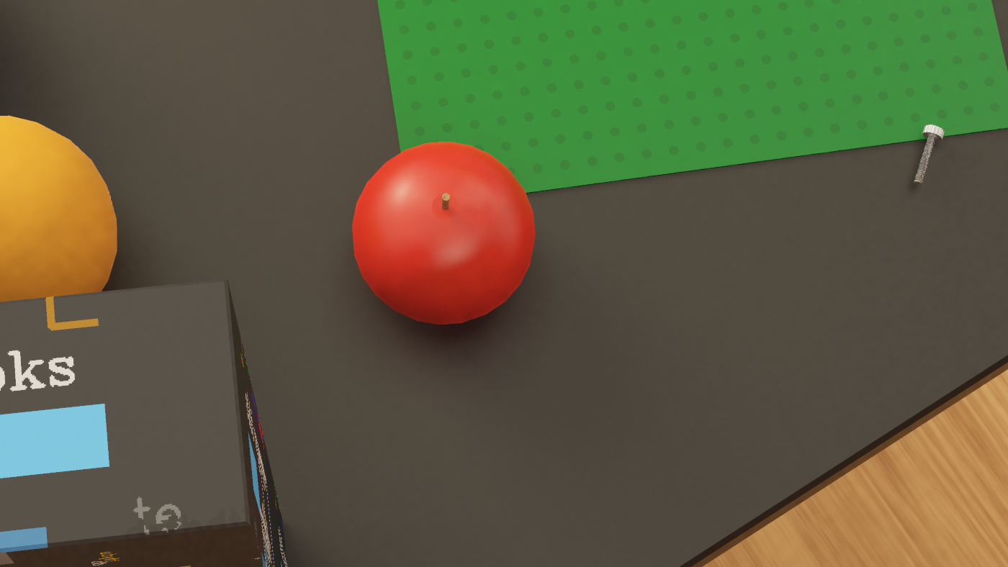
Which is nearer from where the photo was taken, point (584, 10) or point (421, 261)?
point (421, 261)

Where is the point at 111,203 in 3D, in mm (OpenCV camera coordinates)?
(-130, -26, 810)

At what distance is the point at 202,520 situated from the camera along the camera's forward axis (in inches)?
21.09

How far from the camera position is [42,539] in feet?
1.749

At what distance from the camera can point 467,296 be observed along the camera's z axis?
80.4 centimetres

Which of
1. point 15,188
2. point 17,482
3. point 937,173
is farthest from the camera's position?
point 937,173

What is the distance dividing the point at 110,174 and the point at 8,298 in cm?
9.0

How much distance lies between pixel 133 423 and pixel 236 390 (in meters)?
0.024

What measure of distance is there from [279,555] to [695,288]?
195mm

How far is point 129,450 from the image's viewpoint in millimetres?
540

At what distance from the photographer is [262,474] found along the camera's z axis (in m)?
0.658

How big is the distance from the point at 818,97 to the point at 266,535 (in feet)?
1.048

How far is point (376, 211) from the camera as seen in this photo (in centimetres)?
80.4

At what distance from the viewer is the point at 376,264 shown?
0.806 m

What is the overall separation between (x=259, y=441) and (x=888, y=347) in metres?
0.274

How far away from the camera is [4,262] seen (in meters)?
0.775

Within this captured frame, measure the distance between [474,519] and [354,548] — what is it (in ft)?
0.136

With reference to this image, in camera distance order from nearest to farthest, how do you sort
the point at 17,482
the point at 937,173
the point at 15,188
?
the point at 17,482 < the point at 15,188 < the point at 937,173

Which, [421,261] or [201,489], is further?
[421,261]

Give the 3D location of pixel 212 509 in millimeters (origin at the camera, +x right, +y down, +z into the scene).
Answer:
(-64, 49, 537)

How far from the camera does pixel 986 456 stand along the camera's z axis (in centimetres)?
177.5

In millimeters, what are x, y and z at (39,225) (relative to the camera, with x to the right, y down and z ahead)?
(-147, -18, 779)

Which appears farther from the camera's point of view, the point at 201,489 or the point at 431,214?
the point at 431,214
